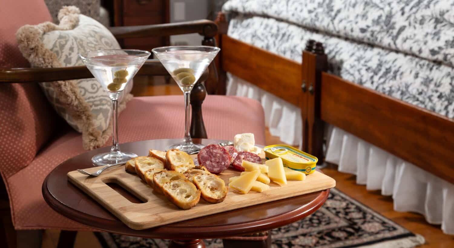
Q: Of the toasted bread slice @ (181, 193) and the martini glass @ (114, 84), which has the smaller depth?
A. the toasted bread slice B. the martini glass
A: A.
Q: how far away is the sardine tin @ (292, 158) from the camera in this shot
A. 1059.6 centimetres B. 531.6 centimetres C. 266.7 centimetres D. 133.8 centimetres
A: D.
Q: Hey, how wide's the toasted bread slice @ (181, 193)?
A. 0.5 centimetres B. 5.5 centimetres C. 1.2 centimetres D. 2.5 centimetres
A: B.
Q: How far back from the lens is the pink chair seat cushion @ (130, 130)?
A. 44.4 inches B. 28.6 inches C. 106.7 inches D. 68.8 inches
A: D.
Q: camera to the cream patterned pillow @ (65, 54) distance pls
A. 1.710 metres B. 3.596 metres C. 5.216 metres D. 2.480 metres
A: A.
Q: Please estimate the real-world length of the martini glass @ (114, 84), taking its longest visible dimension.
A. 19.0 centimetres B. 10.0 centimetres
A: A.
